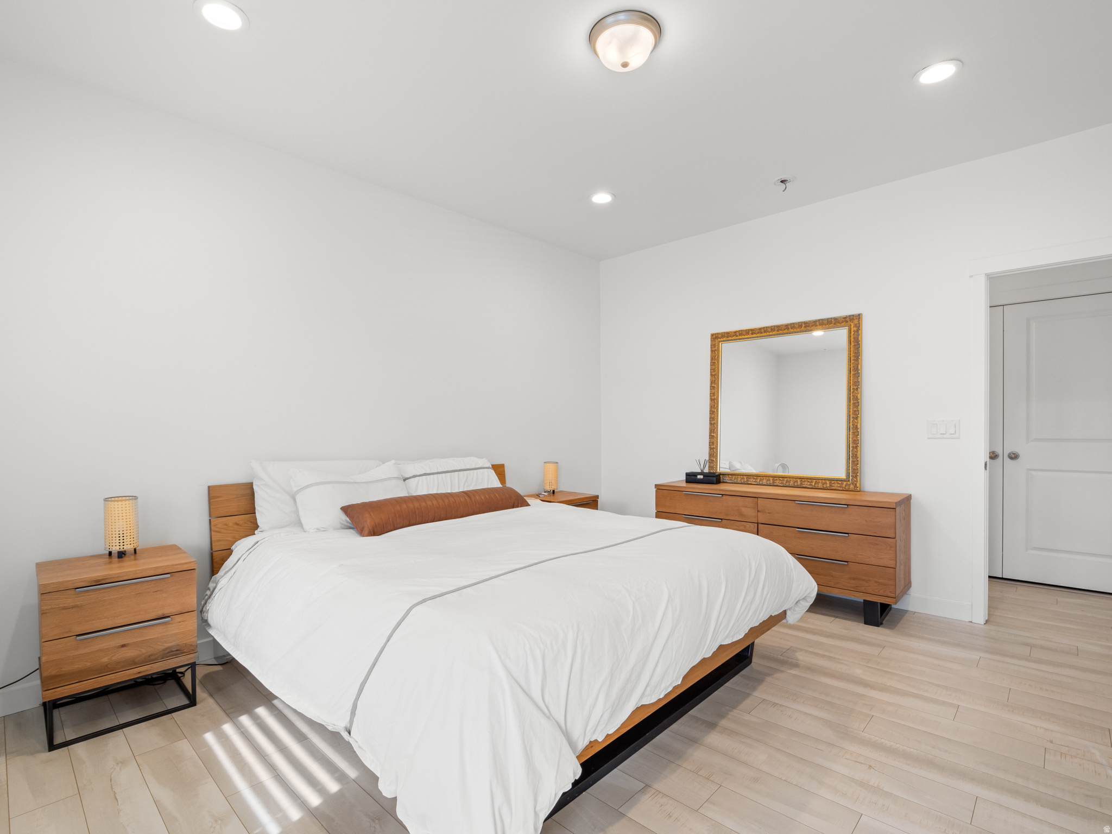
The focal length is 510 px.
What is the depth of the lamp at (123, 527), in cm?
234.5
